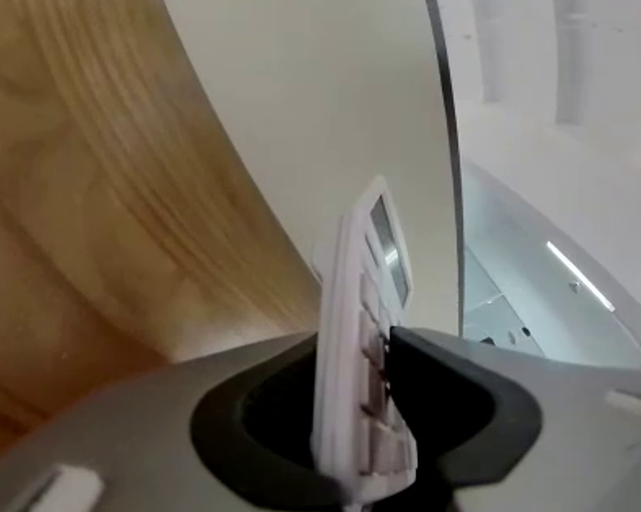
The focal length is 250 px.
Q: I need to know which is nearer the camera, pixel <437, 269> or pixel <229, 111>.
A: Pixel <229, 111>.
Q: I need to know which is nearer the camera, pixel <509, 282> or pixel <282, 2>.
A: Pixel <282, 2>.
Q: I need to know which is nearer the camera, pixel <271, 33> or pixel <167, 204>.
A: Pixel <167, 204>.
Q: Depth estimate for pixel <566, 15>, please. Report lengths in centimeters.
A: ~90 cm.
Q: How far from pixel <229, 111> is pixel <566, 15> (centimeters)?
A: ~330 cm.
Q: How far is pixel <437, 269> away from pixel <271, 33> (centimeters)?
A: ~44 cm.
